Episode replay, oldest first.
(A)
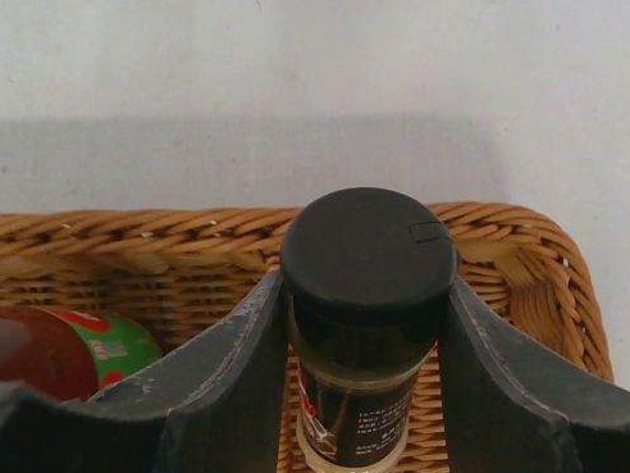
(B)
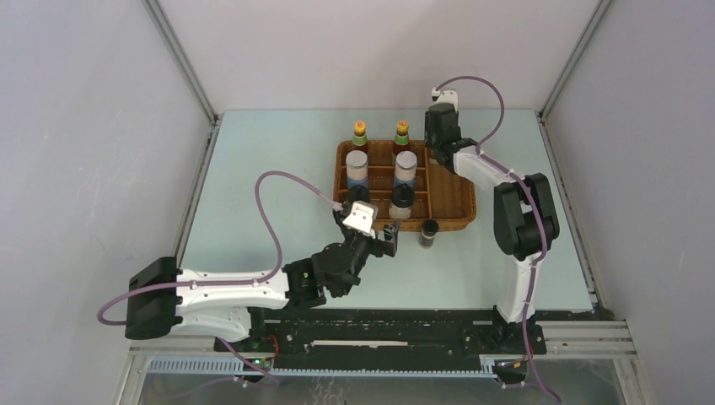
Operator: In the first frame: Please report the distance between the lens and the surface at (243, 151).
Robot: Roughly 28.3 cm.
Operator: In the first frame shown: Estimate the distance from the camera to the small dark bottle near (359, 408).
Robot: Roughly 14.6 cm.
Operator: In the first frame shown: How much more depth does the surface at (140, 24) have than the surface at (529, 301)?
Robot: Roughly 6.2 cm.
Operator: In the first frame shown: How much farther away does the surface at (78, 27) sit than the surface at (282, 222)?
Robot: Roughly 8.1 cm.
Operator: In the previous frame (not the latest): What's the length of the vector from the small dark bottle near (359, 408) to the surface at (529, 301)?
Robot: Roughly 12.1 cm.
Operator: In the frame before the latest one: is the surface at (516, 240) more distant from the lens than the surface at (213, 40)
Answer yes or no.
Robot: No.
